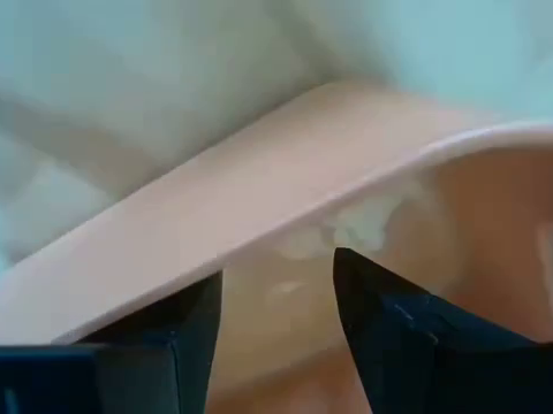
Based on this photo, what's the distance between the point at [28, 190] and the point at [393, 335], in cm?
13.4cm
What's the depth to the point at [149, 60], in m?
0.107m
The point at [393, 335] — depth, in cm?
7.5cm
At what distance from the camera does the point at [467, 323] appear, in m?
0.066m
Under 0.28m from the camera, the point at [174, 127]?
yes
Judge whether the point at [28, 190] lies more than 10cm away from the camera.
yes
